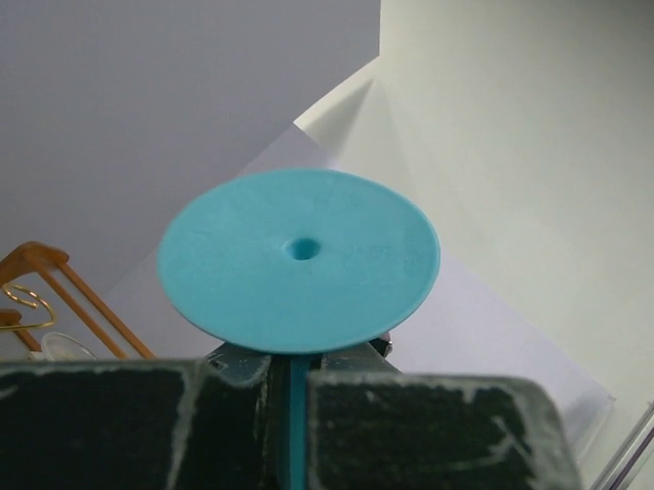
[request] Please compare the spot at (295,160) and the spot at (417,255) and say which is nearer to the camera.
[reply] The spot at (417,255)
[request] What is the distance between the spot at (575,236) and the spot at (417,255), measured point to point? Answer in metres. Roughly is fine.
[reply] 1.09 metres
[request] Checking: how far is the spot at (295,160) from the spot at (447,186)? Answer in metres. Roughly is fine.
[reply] 0.41 metres
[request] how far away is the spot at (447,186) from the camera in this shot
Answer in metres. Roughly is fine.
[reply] 1.06 metres
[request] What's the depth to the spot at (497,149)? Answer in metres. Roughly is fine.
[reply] 1.09 metres
